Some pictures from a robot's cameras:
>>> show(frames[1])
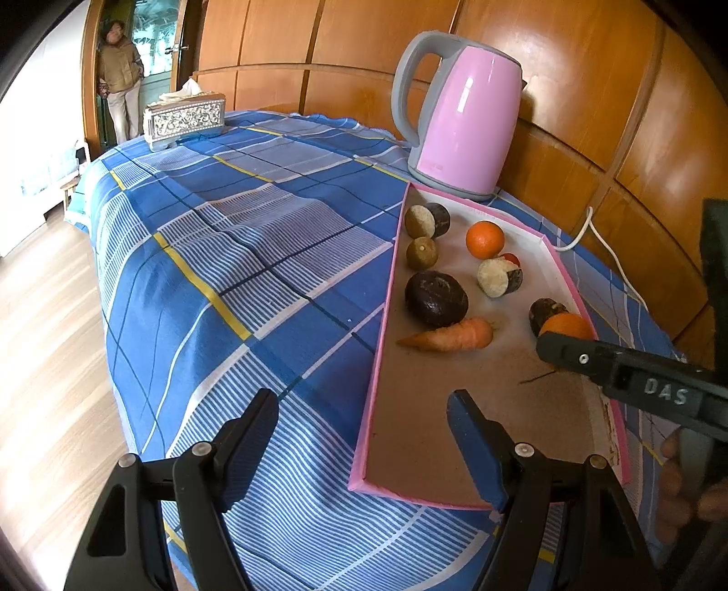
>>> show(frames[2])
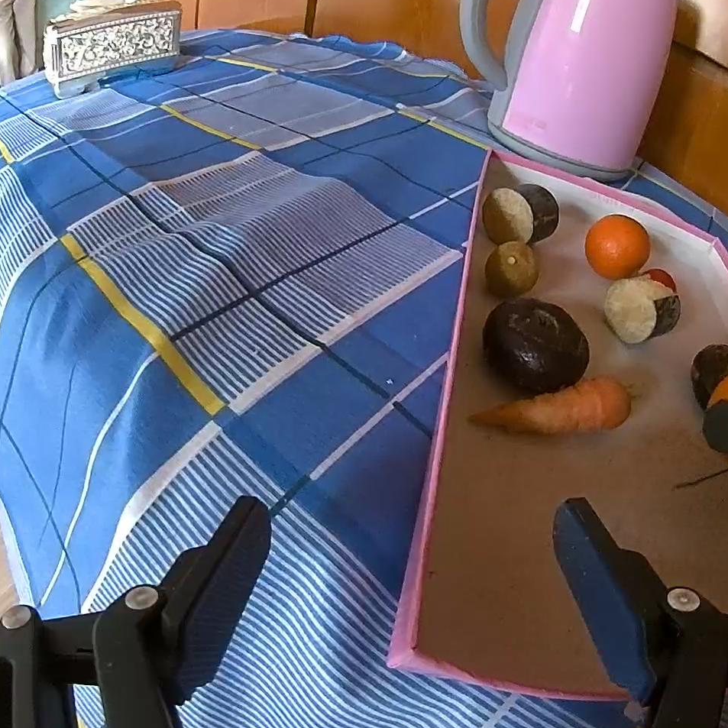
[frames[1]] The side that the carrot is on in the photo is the right.
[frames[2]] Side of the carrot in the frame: right.
